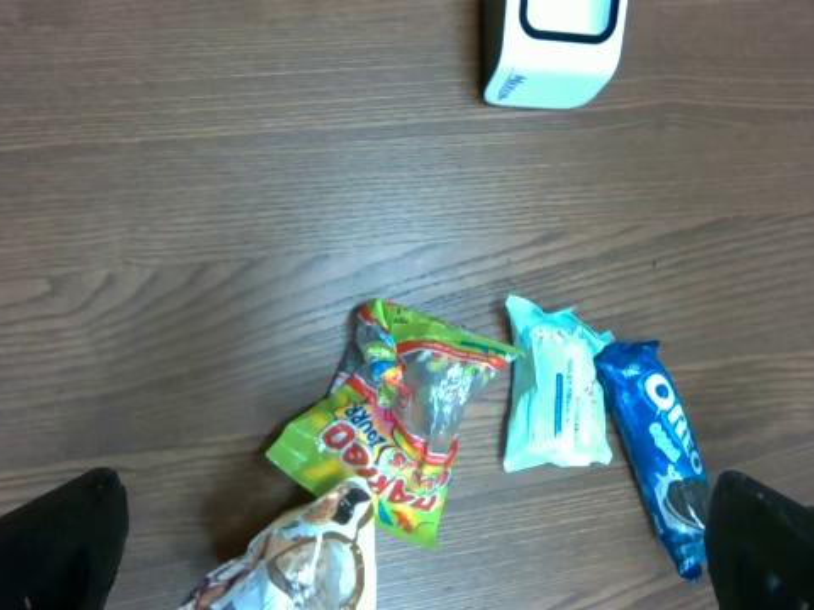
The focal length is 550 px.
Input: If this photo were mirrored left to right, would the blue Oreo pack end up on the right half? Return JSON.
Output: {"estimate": "no"}
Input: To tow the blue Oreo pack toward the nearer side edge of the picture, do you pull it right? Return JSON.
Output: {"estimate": "yes"}
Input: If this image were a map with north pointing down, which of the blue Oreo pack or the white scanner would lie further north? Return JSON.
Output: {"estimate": "the blue Oreo pack"}
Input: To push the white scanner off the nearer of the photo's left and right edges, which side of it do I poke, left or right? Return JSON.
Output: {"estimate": "left"}
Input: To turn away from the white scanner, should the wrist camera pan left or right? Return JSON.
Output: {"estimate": "left"}
